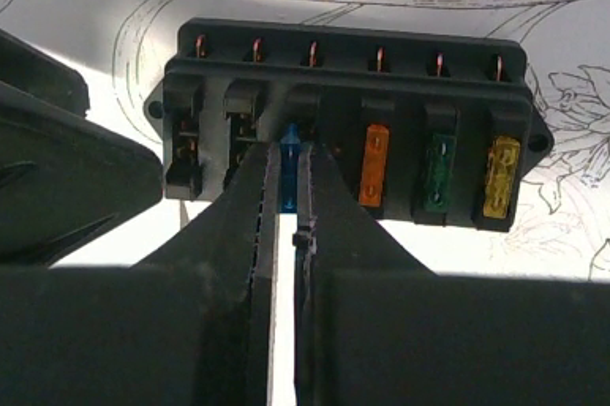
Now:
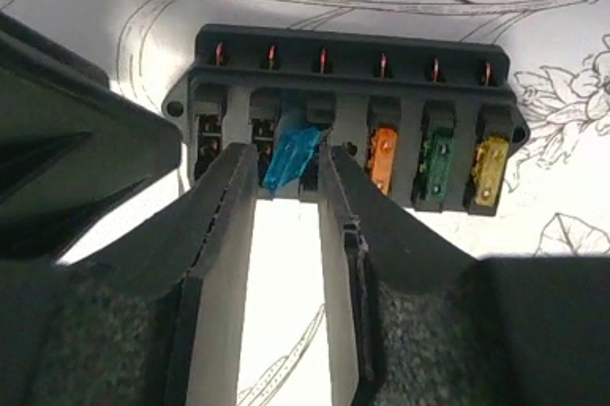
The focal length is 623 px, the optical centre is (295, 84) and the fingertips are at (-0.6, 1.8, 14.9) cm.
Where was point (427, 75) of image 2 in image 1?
[429, 69]
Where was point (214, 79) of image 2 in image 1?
[189, 71]
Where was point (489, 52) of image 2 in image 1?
[504, 46]
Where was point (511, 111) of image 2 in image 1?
[524, 109]
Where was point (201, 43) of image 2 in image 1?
[183, 36]
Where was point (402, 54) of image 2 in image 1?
[403, 48]
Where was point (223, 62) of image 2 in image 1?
[204, 55]
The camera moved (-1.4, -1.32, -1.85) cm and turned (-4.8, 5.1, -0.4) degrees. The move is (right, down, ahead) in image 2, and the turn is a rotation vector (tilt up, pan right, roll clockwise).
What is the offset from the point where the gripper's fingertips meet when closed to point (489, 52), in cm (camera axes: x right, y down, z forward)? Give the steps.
Match in image 1: (504, 46)
Lens distortion: small
Without the rotation = (504, 46) rotated by (4.8, -5.1, 0.4) degrees = (446, -4)
Shift in y = -4 - 52 = -56 px
Pixels from centre = -4 - 84 = -88 px
Depth = (focal length * move down - pixels from centre * move ahead) / shift = (623 * (-1.32) - (-88) * (-1.85)) / (-56) = (-822.36 - 162.8) / (-56) = -985.16 / (-56) = 17.6 cm
Right of the camera = (x - centre x) * depth / focal length = (489 - 295) * 17.6 / 623 = 5.5 cm
Down from the camera = (y - centre y) * depth / focal length = (52 - 84) * 17.6 / 623 = -0.9 cm
From the fingertips = (right, down, depth) - fingertips = (5.5, -0.9, 17.6) - (-0.6, 1.8, 14.9) = (6.1, -2.7, 2.7) cm
Would closing now pinch that exact spot? no
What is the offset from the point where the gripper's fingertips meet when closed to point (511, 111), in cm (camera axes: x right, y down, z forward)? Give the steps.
Match in image 1: (524, 109)
Lens distortion: small
Without the rotation = (524, 109) rotated by (4.8, -5.1, 0.4) degrees = (463, 58)
Shift in y = 58 - 111 = -53 px
Pixels from centre = 58 - 84 = -26 px
Depth = (focal length * move down - pixels from centre * move ahead) / shift = (623 * (-1.32) - (-26) * (-1.85)) / (-53) = (-822.36 - 48.1) / (-53) = -870.46 / (-53) = 16.4 cm
Right of the camera = (x - centre x) * depth / focal length = (511 - 295) * 16.4 / 623 = 5.7 cm
Down from the camera = (y - centre y) * depth / focal length = (111 - 84) * 16.4 / 623 = 0.7 cm
From the fingertips = (right, down, depth) - fingertips = (5.7, 0.7, 16.4) - (-0.6, 1.8, 14.9) = (6.3, -1.1, 1.5) cm
Would closing now pinch that exact spot? no
